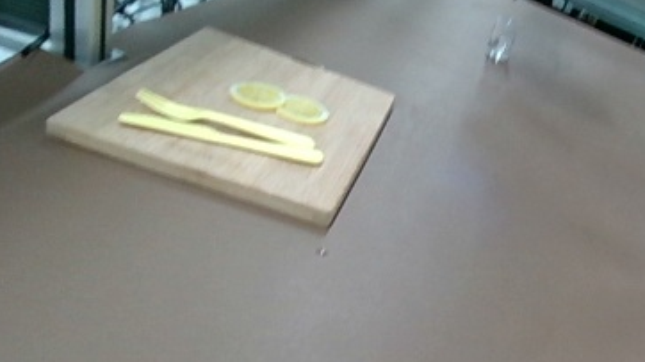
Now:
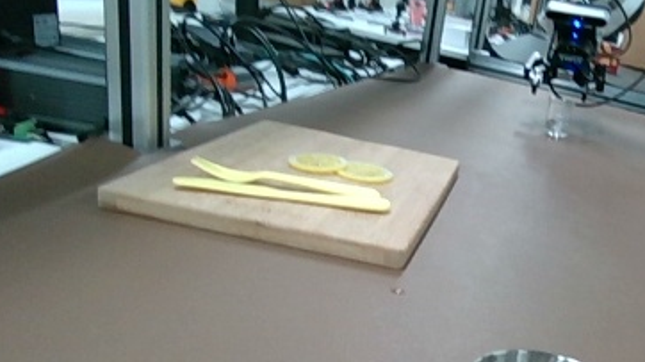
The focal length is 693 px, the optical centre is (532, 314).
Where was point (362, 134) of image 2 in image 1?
[303, 50]
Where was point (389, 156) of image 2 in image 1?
[327, 86]
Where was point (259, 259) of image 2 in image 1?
[199, 209]
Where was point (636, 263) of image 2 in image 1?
[540, 228]
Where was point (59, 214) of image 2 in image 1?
[10, 144]
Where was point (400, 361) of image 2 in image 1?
[317, 327]
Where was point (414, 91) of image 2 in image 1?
out of view
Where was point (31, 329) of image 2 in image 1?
[2, 280]
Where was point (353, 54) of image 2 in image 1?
out of view
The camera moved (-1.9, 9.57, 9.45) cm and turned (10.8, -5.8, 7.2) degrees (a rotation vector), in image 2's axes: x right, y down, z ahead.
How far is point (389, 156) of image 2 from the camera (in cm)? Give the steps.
Match in image 1: (327, 86)
Lens distortion: small
Without the rotation = (327, 86) rotated by (-10.8, 5.8, -7.2) degrees = (391, 249)
Disparity in y = 249 - 156 = 93 px
Pixels from centre = 249 - 314 = -65 px
Depth = (focal length * move down - pixels from centre * move ahead) / disparity = (693 * 9.57 - (-65) * 9.45) / 93 = (6632.01 - (-614.25)) / 93 = 7246.26 / 93 = 77.9 cm
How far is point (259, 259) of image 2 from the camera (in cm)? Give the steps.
Match in image 1: (199, 209)
Lens distortion: small
Without the rotation = (199, 209) rotated by (-10.8, 5.8, -7.2) degrees = (281, 378)
Disparity in y = 378 - 259 = 119 px
Pixels from centre = 378 - 314 = 64 px
Depth = (focal length * move down - pixels from centre * move ahead) / disparity = (693 * 9.57 - 64 * 9.45) / 119 = (6632.01 - 604.8) / 119 = 6027.21 / 119 = 50.6 cm
